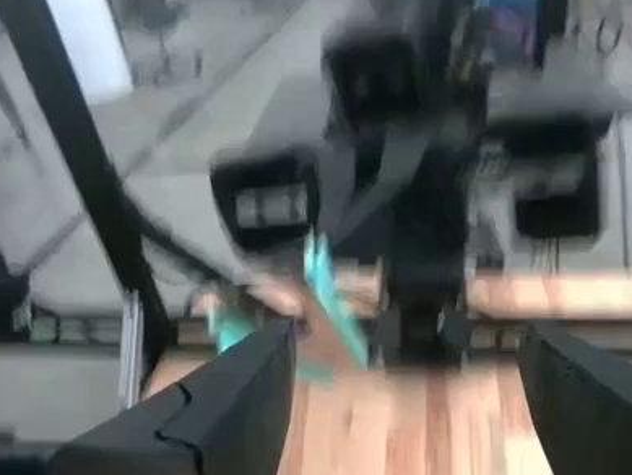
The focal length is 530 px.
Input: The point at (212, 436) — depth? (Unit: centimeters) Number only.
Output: 6.4
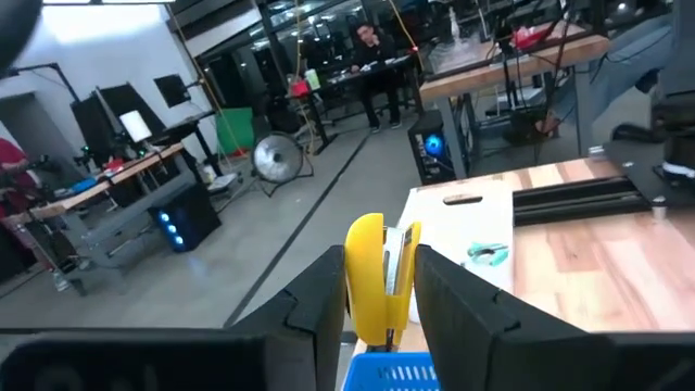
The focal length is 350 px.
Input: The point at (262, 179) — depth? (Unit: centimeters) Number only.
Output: 373.5
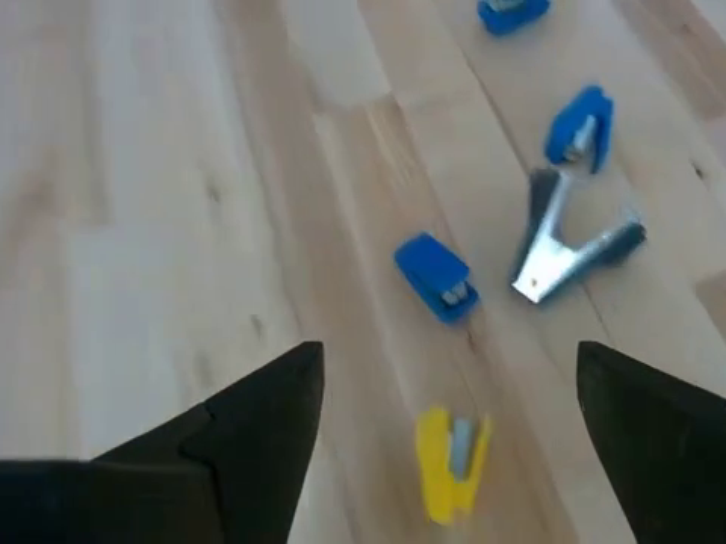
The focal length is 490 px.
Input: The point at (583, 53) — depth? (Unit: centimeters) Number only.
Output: 25.3
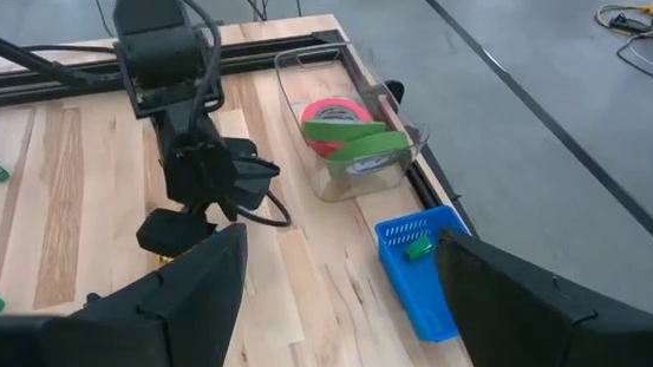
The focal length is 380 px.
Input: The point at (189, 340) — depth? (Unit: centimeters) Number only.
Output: 6.8
